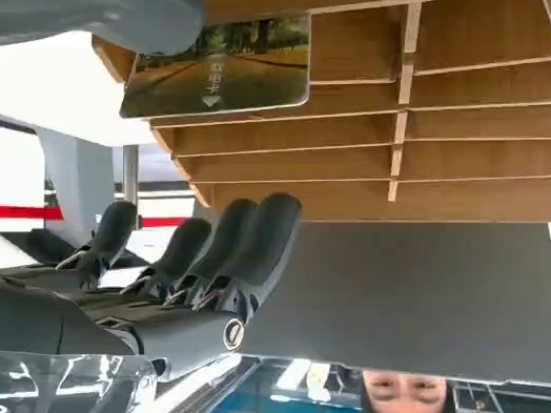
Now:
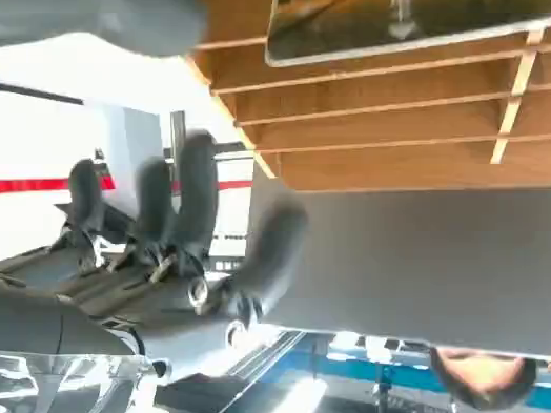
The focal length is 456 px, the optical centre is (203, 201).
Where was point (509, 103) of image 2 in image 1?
[394, 151]
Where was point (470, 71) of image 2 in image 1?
[364, 123]
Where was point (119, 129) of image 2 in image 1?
[70, 161]
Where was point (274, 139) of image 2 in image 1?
[208, 171]
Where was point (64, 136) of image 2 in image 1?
[13, 164]
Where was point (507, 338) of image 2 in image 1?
[411, 360]
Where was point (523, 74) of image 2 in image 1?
[400, 128]
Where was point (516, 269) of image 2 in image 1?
[420, 298]
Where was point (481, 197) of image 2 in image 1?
[392, 233]
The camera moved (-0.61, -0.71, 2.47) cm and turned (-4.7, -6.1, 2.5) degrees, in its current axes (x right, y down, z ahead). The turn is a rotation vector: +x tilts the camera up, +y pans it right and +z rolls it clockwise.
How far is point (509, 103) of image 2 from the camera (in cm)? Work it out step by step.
Same point in image 1: (394, 151)
Lens distortion: small
Without the rotation = (394, 151) rotated by (4.7, 6.1, -2.5) degrees = (454, 99)
Shift in x = 454 - 509 = -55 px
Pixels from centre = 454 - 203 = 251 px
Depth = (focal length * move right - pixels from centre * move ahead) / shift = (456 * (-0.61) - 251 * 2.47) / (-55) = (-278.16 - 619.97) / (-55) = -898.13 / (-55) = 16.3 cm
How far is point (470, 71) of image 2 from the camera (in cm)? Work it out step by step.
Same point in image 1: (364, 123)
Lens distortion: small
Without the rotation = (364, 123) rotated by (4.7, 6.1, -2.5) degrees = (420, 71)
Shift in x = 420 - 470 = -50 px
Pixels from centre = 420 - 203 = 217 px
Depth = (focal length * move right - pixels from centre * move ahead) / shift = (456 * (-0.61) - 217 * 2.47) / (-50) = (-278.16 - 535.99) / (-50) = -814.15 / (-50) = 16.3 cm
